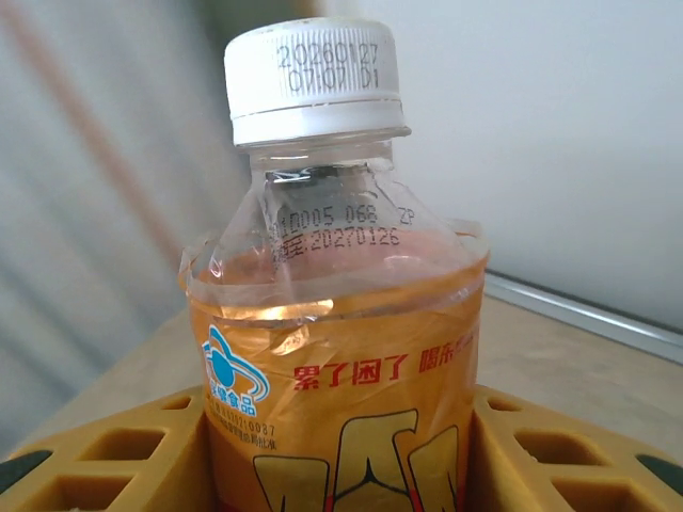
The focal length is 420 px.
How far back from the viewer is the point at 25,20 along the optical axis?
589mm

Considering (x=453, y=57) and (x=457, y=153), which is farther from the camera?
(x=457, y=153)

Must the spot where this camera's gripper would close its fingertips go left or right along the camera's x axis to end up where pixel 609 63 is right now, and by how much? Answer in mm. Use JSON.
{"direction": "right", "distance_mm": 275}

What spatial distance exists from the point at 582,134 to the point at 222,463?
1.784 ft

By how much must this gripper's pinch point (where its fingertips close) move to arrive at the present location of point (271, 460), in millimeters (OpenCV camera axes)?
(-11, -4, -32)

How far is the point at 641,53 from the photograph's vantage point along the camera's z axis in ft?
1.315

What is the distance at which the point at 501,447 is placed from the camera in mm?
65

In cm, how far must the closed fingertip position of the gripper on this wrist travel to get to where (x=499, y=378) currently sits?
48.5

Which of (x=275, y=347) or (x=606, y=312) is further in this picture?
(x=606, y=312)

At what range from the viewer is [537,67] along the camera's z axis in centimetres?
47.4

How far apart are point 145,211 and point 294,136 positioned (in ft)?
2.628

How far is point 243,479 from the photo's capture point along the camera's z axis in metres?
0.065

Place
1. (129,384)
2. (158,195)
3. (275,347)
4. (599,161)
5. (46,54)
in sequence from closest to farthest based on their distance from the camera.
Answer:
1. (275,347)
2. (599,161)
3. (46,54)
4. (129,384)
5. (158,195)

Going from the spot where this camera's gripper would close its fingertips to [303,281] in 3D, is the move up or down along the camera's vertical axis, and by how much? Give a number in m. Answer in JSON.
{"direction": "up", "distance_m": 0.030}

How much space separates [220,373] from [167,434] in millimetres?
17

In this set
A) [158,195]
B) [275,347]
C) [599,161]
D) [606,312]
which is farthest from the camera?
[158,195]

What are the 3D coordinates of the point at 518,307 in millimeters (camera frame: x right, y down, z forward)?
(253, 77, 592)

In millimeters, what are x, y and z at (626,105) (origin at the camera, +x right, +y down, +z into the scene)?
(301, -155, 436)

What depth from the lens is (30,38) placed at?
59.8 cm

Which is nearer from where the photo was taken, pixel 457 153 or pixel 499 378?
pixel 499 378

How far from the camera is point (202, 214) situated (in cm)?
86.4

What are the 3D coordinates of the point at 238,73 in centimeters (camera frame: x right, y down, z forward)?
(-1.6, -2.9, 6.7)

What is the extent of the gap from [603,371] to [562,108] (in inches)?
12.24

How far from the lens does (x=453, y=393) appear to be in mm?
65

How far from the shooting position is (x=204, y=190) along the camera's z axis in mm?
853

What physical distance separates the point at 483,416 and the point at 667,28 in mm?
467

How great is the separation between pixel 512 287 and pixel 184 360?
54.2cm
